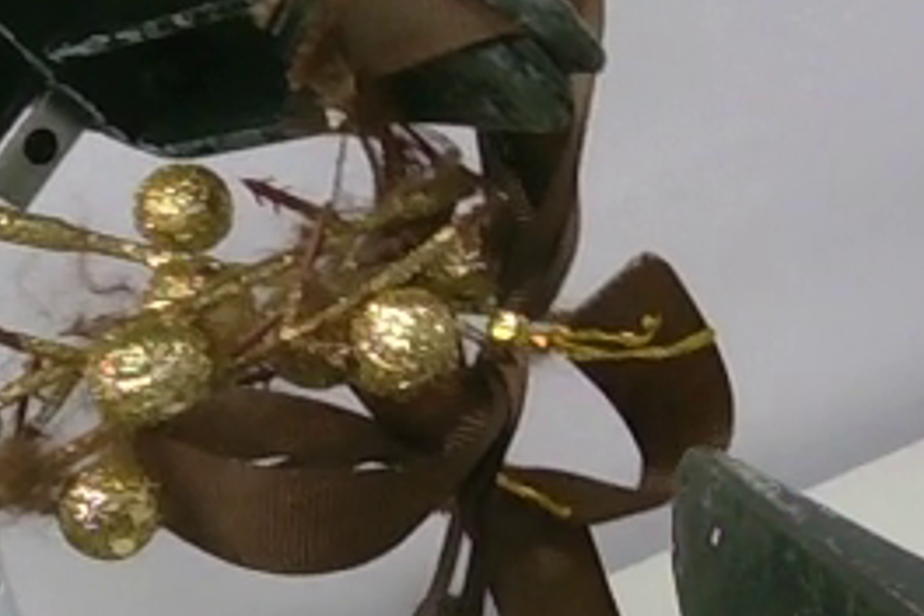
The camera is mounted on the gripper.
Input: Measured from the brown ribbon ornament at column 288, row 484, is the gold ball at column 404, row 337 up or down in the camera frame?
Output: up
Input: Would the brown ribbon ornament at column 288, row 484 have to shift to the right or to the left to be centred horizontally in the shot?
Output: right
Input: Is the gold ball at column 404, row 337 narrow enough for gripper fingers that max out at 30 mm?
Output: yes
